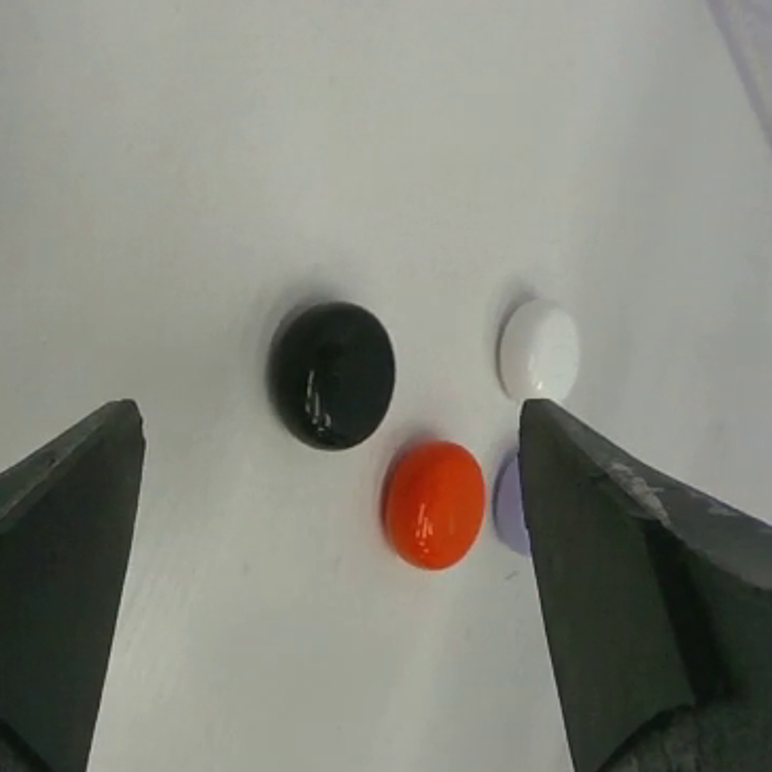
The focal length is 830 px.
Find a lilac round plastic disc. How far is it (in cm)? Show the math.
Position in the image: (505, 516)
Opposite edges: (502, 462), (514, 550)
Size in the image = √((514 − 502)² + (550 − 462)²) = 89 px
Real size ≈ 4.0 cm
Depth = focal length × real size / size in the image = 830 × 4.0 / 89 = 37.3 cm
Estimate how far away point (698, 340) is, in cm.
54.3
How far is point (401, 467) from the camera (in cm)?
30.8
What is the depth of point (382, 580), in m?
0.31
